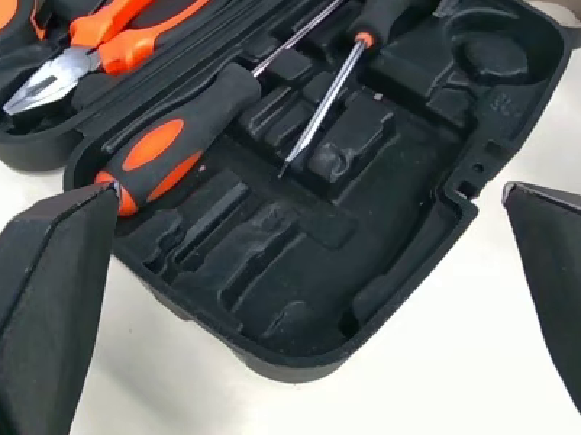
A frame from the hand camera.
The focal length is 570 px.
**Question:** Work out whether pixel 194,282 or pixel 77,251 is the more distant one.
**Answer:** In terms of distance to the camera, between pixel 194,282 and pixel 77,251 the larger belongs to pixel 194,282.

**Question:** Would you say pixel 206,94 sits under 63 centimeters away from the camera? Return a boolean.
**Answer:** true

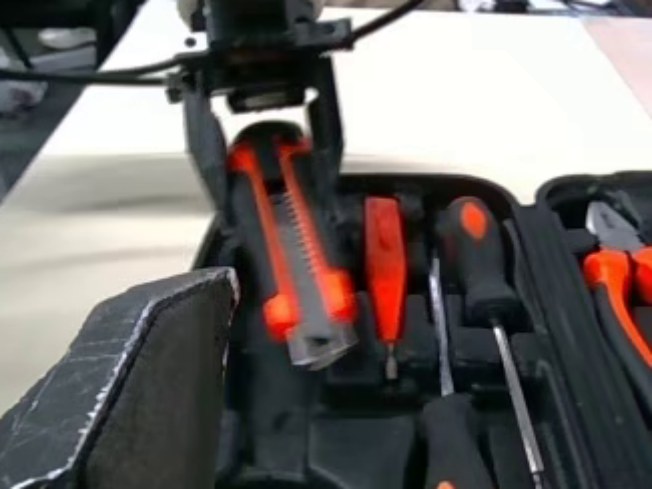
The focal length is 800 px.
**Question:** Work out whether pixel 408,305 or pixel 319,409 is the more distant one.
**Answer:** In terms of distance to the camera, between pixel 408,305 and pixel 319,409 the larger belongs to pixel 408,305.

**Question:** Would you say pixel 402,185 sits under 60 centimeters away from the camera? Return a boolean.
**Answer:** true

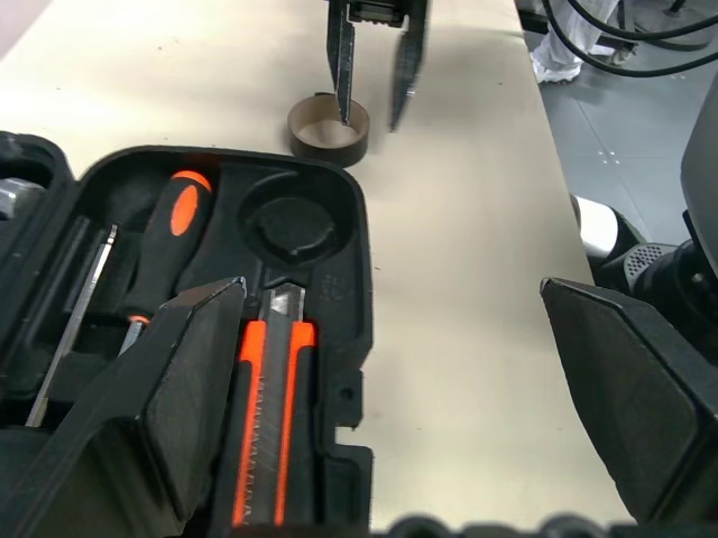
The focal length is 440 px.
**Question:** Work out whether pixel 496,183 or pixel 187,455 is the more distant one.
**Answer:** In terms of distance to the camera, between pixel 496,183 and pixel 187,455 the larger belongs to pixel 496,183.

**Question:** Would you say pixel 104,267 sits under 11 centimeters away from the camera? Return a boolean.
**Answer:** false

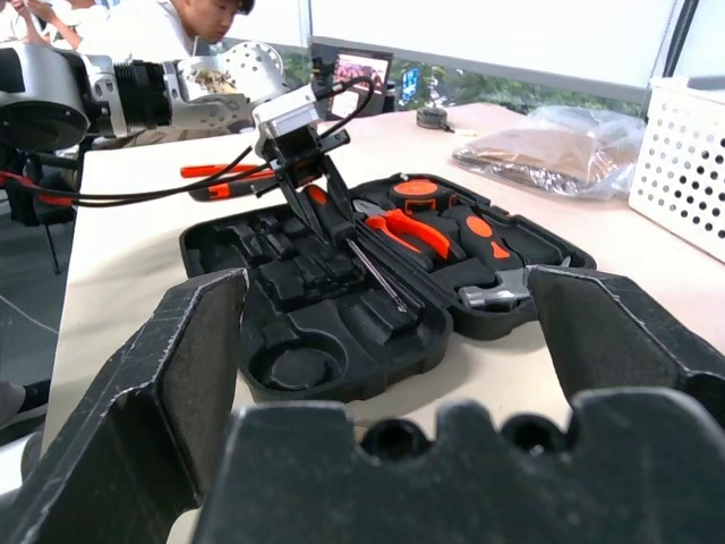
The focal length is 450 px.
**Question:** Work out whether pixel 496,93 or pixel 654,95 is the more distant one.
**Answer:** In terms of distance to the camera, between pixel 496,93 and pixel 654,95 the larger belongs to pixel 496,93.

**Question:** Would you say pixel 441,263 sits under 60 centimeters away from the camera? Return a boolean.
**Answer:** true

